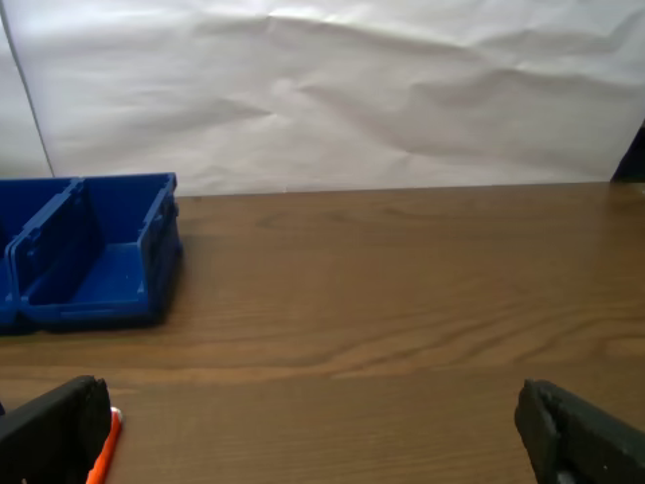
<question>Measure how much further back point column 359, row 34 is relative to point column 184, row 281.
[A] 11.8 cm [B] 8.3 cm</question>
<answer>B</answer>
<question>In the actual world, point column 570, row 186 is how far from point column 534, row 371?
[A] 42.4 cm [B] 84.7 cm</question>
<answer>A</answer>
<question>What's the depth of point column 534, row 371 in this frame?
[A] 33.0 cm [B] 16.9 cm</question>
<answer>A</answer>
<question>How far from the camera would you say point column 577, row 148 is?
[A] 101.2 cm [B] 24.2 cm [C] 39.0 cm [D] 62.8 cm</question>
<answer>D</answer>
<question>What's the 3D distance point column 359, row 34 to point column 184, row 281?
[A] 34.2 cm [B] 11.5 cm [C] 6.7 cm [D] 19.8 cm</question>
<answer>A</answer>
